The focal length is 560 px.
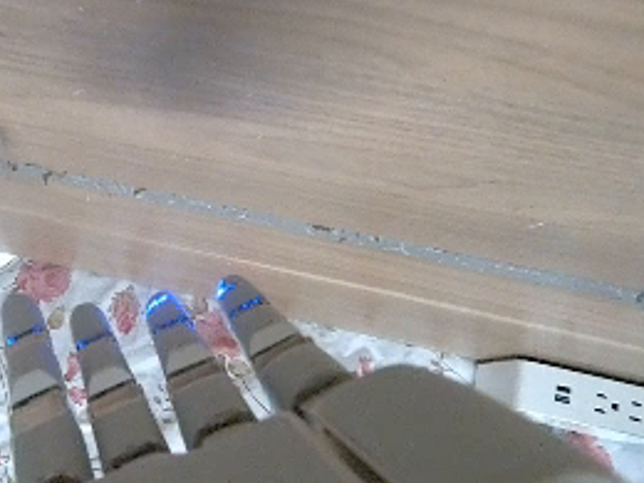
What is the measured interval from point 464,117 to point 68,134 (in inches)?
6.98

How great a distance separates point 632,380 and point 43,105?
1.810ft

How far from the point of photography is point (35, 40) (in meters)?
0.200

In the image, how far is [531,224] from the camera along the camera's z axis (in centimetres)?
31.2

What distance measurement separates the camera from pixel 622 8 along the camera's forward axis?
0.599 ft

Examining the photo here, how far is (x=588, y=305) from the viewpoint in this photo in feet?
1.376

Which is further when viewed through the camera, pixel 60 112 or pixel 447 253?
pixel 447 253

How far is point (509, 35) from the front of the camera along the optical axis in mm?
193

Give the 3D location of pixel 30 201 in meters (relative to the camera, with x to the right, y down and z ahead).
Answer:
(-0.208, -0.031, 0.372)

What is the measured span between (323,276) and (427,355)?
232 millimetres

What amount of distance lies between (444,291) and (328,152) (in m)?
0.197

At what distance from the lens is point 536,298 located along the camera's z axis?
419mm

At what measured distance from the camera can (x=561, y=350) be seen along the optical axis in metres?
0.534

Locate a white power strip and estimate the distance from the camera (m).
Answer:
[575,397], 0.581 m

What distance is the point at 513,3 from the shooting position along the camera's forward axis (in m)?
0.181

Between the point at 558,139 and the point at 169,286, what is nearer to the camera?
the point at 558,139

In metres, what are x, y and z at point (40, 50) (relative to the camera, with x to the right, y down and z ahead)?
(-0.108, -0.071, 0.206)

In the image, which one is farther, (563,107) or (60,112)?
(60,112)
